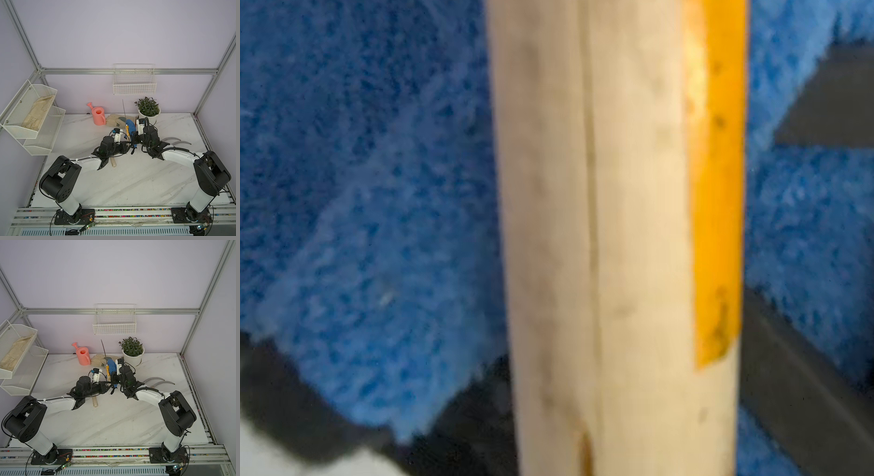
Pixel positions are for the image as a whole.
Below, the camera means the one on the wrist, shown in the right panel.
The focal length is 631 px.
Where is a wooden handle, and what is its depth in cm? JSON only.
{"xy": [612, 162], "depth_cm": 5.6}
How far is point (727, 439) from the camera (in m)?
0.070
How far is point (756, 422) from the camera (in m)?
0.083
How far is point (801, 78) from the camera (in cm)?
7.1
